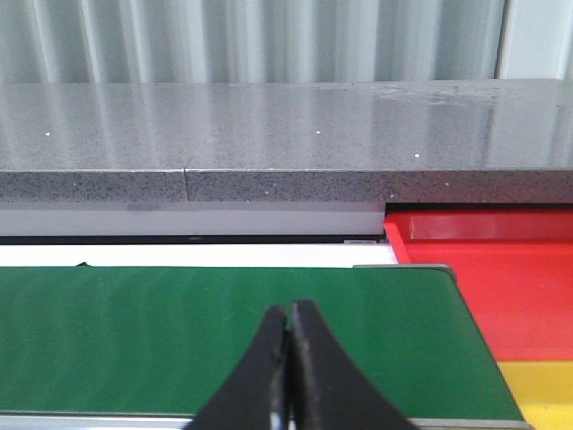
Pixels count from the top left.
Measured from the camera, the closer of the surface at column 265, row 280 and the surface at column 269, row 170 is the surface at column 265, row 280.
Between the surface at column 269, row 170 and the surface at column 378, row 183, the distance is 119 mm.
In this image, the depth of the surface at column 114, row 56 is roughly 991 mm.
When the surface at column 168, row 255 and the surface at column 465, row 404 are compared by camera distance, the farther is the surface at column 168, row 255.
